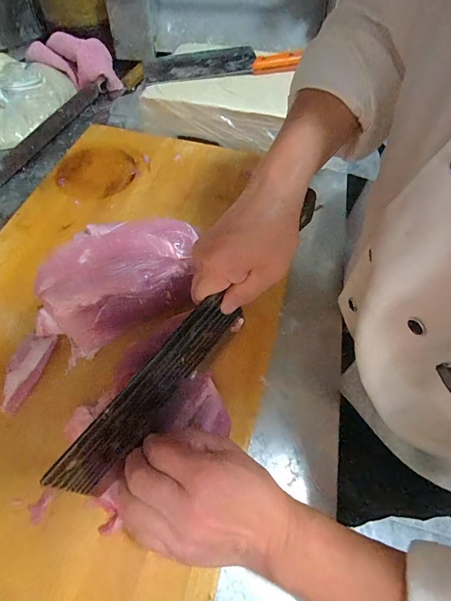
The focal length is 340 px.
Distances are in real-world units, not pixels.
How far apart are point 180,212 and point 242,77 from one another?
0.249 m

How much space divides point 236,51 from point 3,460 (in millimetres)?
662

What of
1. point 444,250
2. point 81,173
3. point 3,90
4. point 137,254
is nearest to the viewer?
point 444,250

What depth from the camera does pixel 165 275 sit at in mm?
340

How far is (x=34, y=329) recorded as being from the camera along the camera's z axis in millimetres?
335

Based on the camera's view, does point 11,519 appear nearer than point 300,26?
Yes

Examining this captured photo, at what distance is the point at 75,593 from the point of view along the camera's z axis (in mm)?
256

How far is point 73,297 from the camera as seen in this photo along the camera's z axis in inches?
12.76

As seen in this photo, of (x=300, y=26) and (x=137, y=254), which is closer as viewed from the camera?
(x=137, y=254)

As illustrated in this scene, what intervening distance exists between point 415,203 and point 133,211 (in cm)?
33.5

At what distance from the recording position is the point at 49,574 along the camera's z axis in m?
0.258

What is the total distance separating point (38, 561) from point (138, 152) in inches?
19.39

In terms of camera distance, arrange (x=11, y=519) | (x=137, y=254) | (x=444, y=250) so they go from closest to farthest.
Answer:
(x=444, y=250), (x=11, y=519), (x=137, y=254)

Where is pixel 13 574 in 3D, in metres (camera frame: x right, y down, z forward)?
(-0.163, 0.207, 0.253)

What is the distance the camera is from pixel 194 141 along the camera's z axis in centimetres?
52.0

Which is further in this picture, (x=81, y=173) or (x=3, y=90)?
(x=3, y=90)

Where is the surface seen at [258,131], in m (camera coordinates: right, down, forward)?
(0.045, -0.254, 0.500)

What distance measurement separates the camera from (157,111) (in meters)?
0.507

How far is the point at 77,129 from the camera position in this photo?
1.813 feet

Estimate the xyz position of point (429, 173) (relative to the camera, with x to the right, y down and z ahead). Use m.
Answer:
(0.119, -0.077, 0.215)

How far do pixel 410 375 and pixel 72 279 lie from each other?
12.68 inches

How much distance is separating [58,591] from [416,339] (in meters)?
0.331

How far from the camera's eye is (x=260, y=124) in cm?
49.5
